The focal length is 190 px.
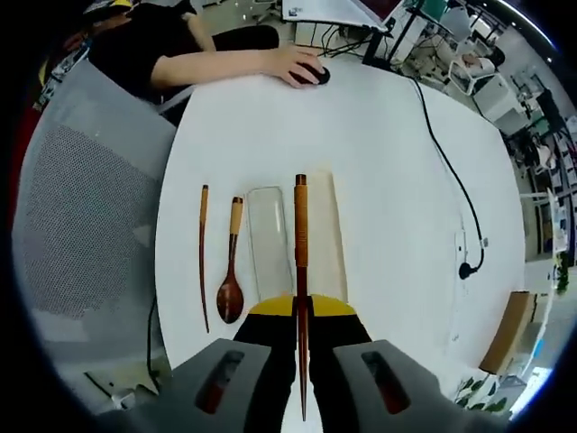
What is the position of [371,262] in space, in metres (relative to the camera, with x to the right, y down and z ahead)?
(0.114, 0.081, 0.274)

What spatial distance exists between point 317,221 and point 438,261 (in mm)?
254

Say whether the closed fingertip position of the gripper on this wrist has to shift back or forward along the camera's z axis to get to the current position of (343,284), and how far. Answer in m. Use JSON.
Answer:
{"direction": "forward", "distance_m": 0.134}

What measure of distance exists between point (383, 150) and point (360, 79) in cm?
20.8

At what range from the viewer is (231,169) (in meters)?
0.288

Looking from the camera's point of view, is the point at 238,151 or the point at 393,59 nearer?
the point at 238,151

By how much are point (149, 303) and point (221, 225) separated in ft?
0.740

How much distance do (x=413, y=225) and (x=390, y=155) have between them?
0.449ft

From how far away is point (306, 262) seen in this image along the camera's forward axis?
12.0 centimetres

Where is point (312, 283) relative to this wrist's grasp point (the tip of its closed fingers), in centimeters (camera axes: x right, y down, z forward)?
(0.8, 4.7, 12.6)

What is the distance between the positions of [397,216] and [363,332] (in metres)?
0.269

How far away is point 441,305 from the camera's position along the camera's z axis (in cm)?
26.5

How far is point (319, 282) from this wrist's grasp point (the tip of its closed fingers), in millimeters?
137

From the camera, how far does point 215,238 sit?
26.3 cm

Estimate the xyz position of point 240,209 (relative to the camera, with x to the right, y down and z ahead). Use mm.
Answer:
(-85, -2, 271)

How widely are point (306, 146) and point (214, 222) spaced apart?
19.3 cm

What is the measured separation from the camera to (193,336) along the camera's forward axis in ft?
0.735

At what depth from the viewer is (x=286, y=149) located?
0.995 feet

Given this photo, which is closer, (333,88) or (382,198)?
(382,198)

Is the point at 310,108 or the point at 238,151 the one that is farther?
the point at 310,108

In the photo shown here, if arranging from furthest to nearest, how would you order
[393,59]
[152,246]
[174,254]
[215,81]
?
[393,59]
[215,81]
[152,246]
[174,254]

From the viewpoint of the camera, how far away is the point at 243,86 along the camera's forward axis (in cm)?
33.1

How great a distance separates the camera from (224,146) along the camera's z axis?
11.66 inches

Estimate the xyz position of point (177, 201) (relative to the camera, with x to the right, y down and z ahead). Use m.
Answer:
(-0.200, -0.015, 0.269)

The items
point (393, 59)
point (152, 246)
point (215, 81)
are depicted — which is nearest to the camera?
point (152, 246)

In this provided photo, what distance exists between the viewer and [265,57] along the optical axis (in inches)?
12.03

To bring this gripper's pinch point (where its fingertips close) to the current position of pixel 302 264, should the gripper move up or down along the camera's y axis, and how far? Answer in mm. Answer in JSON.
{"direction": "up", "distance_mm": 21}
